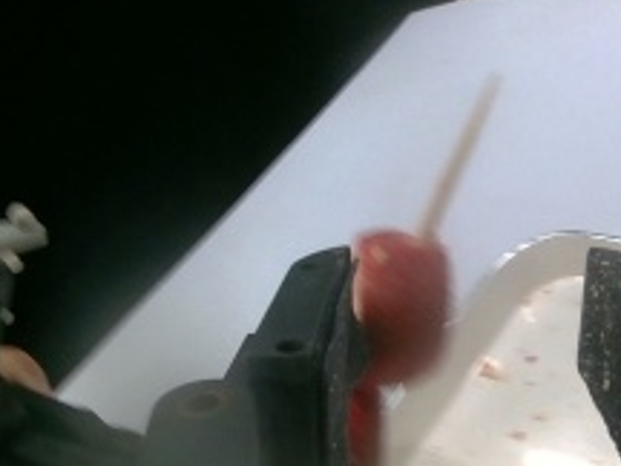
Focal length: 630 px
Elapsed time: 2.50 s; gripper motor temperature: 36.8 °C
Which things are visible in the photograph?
Gripper jaws, red item, thin stick, tray, white surface

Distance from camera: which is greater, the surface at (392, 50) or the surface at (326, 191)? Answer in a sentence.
I'd go with the surface at (392, 50).

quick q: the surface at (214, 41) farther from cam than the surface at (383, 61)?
yes

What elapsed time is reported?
2.50 s

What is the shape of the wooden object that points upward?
Long, thin and straight

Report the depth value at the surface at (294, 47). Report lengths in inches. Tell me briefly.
Estimated at 43.1 inches.

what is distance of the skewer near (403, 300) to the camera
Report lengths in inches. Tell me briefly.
Around 5.1 inches.

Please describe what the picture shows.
A black gripper is positioned beside a blurred red item with a thin wooden stick protruding from it, above a white surface with a pale, food-speckled tray on the right.

